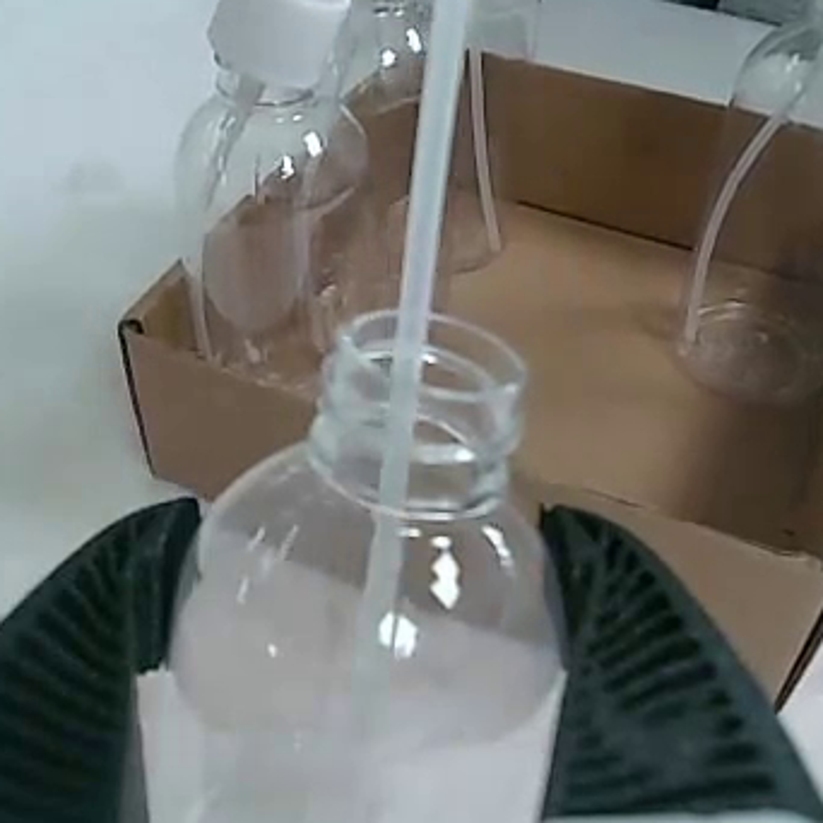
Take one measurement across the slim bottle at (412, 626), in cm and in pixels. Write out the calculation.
True size ≈ 4.1 cm
Opposite edges: (174, 629), (559, 625)
Size in the image = √((559 - 174)² + (629 - 625)²) = 385 px
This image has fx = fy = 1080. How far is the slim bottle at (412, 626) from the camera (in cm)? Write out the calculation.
Depth = focal length × true size / size in the image = 1080 × 4.1 / 385 = 11.5 cm
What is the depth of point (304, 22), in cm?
18.8
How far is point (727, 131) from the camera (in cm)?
26.0
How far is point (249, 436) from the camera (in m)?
0.230
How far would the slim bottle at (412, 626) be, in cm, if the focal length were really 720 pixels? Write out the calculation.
Depth = focal length × true size / size in the image = 720 × 4.1 / 385 = 7.7 cm
